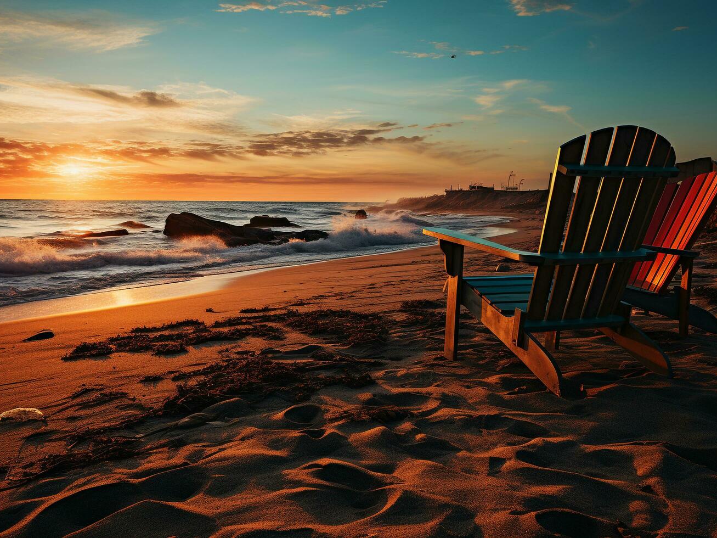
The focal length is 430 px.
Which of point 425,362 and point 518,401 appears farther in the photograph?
point 425,362

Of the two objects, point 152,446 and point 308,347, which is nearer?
point 152,446

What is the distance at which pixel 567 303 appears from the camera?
102 inches

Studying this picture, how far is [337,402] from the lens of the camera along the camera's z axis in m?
2.52

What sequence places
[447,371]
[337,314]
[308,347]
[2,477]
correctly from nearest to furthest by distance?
[2,477]
[447,371]
[308,347]
[337,314]

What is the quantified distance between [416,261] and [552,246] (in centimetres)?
735

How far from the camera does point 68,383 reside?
3.05m

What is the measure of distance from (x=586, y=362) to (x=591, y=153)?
1.52 m

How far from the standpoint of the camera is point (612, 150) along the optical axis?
7.60 feet

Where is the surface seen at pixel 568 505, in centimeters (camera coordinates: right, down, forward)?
(76, 85, 150)

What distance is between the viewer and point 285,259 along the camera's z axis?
38.9 feet

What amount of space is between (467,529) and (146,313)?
16.2 ft

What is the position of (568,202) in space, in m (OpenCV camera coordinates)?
(1.10, -0.34, 2.17)

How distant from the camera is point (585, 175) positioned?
7.42 feet

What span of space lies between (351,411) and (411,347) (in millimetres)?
1220

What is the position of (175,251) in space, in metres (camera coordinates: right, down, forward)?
(-5.12, -0.50, 12.26)

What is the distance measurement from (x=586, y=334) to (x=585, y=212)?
1.74 meters

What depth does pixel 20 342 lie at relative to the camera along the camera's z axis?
423cm

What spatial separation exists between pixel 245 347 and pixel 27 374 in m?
1.57

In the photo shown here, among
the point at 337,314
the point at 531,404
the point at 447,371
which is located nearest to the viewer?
the point at 531,404

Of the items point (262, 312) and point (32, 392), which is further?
point (262, 312)

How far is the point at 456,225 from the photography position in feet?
91.6

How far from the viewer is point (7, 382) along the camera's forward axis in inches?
124
